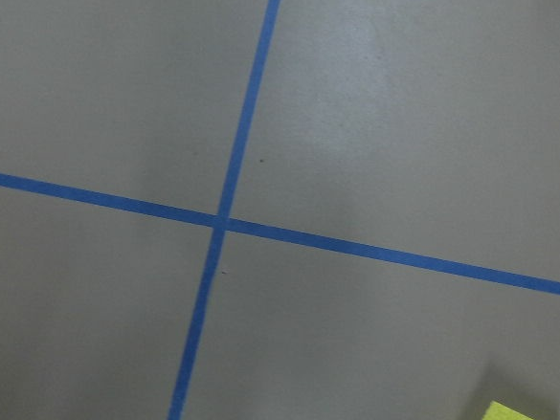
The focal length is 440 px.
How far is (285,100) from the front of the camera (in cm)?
36.9

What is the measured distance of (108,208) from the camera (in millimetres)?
346

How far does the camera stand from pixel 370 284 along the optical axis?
349mm

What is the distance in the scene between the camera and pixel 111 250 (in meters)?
0.341

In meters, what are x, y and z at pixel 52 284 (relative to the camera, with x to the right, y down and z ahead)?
(-0.172, 0.057, 0.335)

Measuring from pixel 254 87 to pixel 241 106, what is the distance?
0.065 ft

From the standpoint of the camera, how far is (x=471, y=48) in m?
0.387

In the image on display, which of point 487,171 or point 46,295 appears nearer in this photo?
point 46,295

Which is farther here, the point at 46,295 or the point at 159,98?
the point at 159,98

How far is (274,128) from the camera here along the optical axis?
364 millimetres

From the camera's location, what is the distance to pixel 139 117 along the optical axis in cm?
35.9

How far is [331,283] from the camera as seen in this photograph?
348 millimetres

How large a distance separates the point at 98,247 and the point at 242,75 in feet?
0.593

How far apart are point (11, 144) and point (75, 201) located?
6.9 cm

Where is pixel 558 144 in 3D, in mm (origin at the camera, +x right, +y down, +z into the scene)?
(240, -56, 378)

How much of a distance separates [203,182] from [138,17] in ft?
0.498

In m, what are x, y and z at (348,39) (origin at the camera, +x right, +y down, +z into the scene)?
(0.059, -0.147, 0.381)

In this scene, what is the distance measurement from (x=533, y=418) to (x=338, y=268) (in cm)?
19.2

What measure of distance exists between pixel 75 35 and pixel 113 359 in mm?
262

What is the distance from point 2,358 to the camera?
325mm

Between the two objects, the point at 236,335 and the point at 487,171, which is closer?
the point at 236,335
